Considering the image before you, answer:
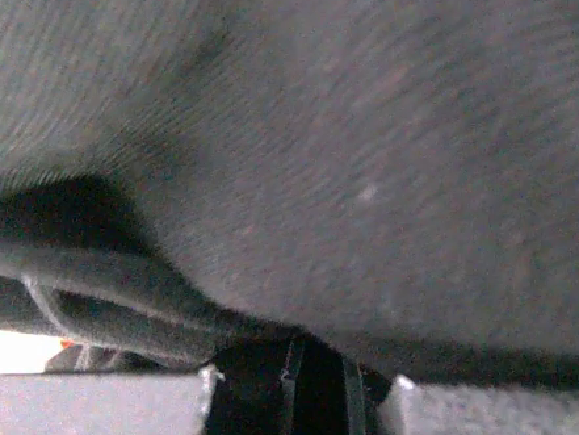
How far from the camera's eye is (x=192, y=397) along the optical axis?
3.5 centimetres

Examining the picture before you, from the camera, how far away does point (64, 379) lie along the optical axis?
0.036 m

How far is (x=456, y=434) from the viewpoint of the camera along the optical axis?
3.1 cm

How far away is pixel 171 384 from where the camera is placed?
0.035 metres

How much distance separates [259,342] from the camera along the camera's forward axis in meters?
0.089

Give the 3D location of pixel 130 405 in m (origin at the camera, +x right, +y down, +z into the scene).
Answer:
(-0.010, 0.012, 0.034)

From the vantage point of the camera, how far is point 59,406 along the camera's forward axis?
0.034 m

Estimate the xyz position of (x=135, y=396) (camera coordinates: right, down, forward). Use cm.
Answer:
(-1.0, 1.2, 3.4)

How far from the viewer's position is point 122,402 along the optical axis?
1.35 inches

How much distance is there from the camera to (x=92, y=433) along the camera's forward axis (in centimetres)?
3.3

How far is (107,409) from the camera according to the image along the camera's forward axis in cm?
3.4
